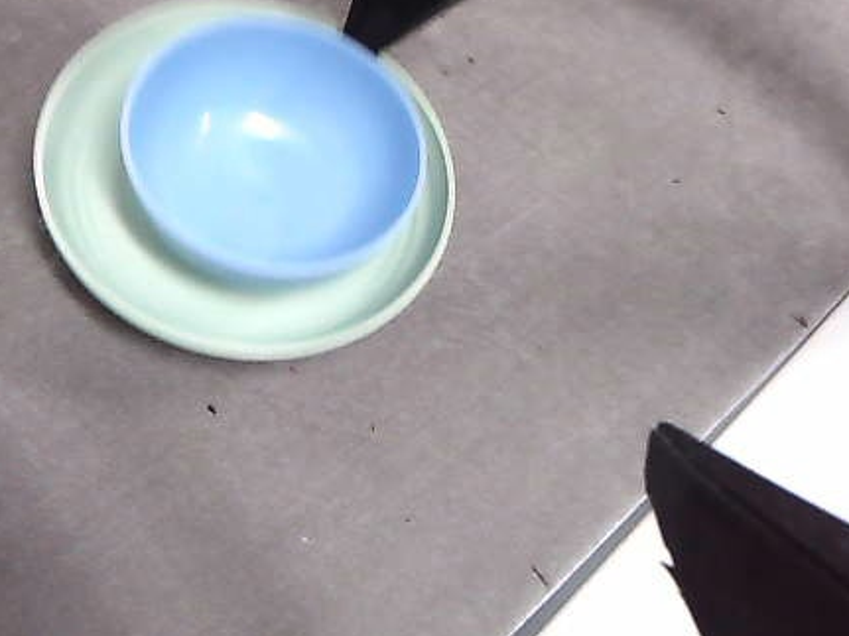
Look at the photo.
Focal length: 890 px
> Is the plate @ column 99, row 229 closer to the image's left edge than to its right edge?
yes
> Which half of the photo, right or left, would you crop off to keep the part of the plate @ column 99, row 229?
right
